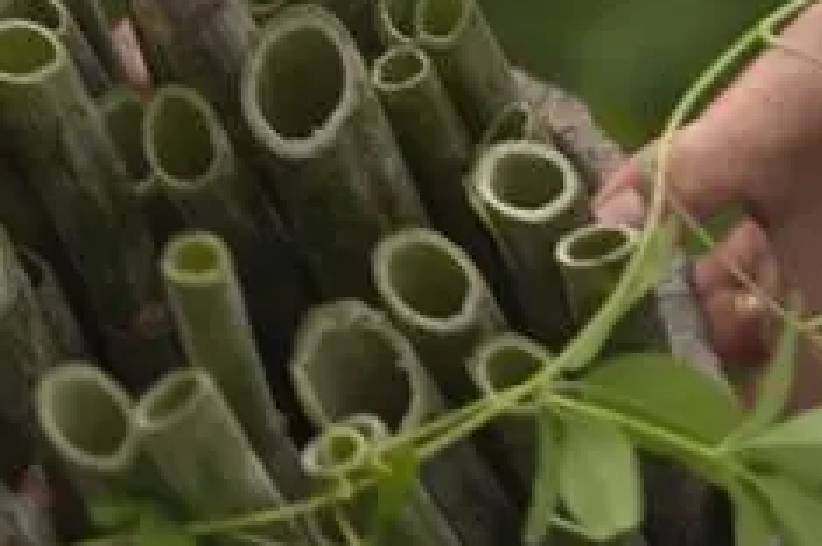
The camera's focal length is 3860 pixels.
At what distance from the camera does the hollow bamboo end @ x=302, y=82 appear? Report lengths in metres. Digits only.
1.54
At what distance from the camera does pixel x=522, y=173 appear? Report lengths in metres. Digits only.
1.55
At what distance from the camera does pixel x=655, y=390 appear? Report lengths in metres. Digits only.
1.45
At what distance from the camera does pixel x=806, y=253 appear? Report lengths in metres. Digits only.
1.79
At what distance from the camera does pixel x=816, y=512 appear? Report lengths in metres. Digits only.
1.41
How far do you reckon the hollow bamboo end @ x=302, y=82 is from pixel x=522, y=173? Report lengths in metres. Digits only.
0.10
